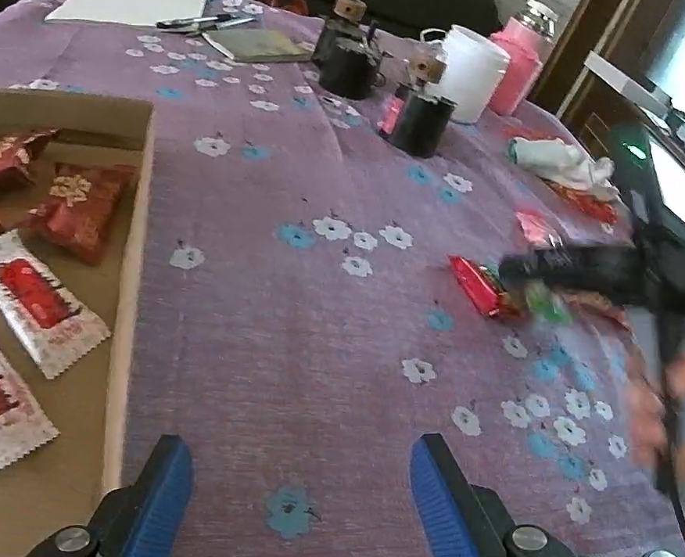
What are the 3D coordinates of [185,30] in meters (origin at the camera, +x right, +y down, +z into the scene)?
(-0.178, -0.298, 0.497)

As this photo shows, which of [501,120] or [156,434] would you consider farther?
[501,120]

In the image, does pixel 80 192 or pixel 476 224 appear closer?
pixel 80 192

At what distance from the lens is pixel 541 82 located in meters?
1.694

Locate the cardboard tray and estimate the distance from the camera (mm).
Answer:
[133, 292], 181 mm

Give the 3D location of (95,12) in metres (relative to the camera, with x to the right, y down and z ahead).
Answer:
(-0.294, -0.337, 0.473)

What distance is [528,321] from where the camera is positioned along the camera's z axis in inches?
13.21

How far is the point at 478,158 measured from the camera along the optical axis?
1.591ft

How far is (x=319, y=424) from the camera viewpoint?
0.215 metres

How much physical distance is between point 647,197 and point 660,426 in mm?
126

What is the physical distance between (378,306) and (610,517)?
0.198 m

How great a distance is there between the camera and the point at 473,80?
536 mm

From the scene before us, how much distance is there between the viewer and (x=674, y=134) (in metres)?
1.094

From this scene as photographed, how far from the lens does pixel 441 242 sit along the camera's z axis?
14.21 inches

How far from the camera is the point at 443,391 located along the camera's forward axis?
0.258m

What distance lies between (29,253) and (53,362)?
0.199 ft

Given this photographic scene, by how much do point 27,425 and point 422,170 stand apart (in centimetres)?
37.4

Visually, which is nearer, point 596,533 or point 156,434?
point 156,434
